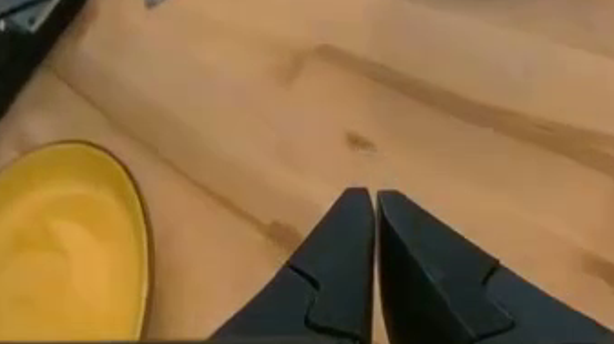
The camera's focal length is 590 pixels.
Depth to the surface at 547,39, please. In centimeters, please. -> 30.6 cm.
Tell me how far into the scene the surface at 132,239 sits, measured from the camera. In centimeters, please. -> 40.3 cm.
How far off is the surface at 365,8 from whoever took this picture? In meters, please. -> 0.381 m.
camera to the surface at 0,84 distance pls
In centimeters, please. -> 55.9 cm.
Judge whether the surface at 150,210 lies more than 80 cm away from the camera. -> Nope.
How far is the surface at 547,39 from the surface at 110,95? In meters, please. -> 0.345 m.
